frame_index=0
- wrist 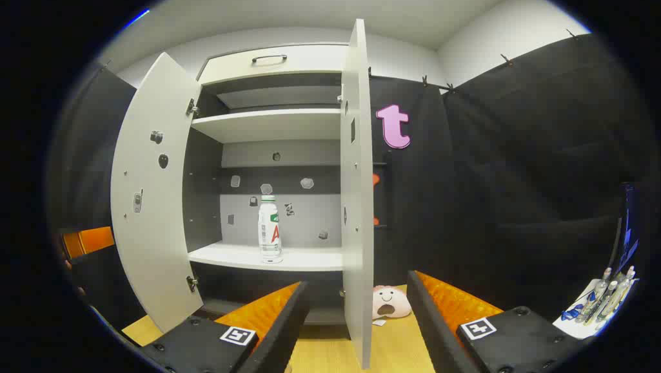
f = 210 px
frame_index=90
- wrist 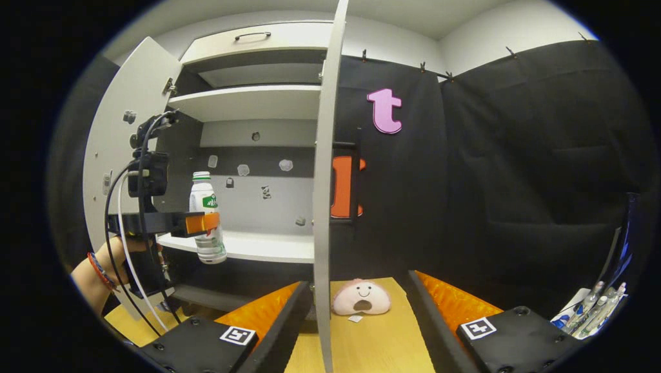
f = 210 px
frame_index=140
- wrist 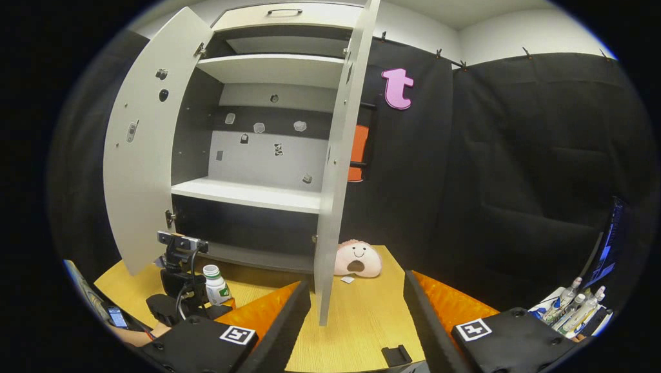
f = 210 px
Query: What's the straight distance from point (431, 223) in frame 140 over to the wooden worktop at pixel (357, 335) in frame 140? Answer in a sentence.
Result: The real-world distance between point (431, 223) in frame 140 and the wooden worktop at pixel (357, 335) in frame 140 is approximately 0.878 metres.
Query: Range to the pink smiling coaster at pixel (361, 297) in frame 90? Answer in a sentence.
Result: The pink smiling coaster at pixel (361, 297) in frame 90 has a depth from the camera of 0.638 metres.
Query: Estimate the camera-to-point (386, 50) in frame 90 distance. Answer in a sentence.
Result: Relative to the camera, point (386, 50) in frame 90 sits at a depth of 1.084 metres.
